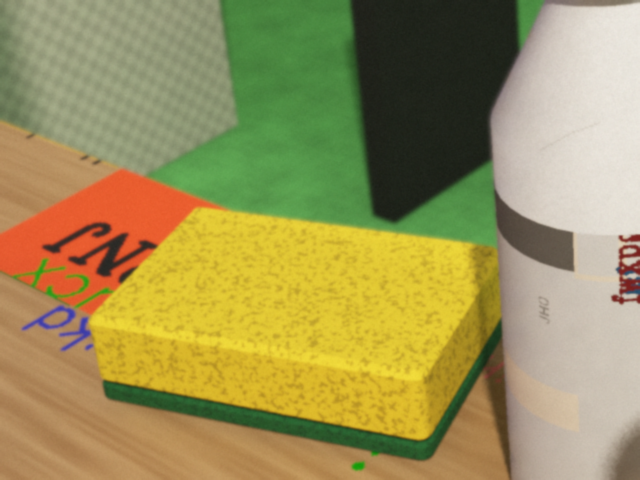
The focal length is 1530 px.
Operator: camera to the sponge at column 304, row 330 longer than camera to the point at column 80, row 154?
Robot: no
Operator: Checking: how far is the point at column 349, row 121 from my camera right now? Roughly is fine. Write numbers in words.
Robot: one hundred ninety-eight centimetres
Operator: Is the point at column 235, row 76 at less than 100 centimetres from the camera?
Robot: no
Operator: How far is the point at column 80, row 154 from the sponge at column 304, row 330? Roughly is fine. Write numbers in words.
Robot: twenty centimetres
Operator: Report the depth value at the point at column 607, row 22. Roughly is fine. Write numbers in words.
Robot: thirty-one centimetres
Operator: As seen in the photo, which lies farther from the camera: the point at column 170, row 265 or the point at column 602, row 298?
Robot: the point at column 170, row 265
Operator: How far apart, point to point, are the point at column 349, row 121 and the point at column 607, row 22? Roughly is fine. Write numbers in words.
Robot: one hundred sixty-seven centimetres
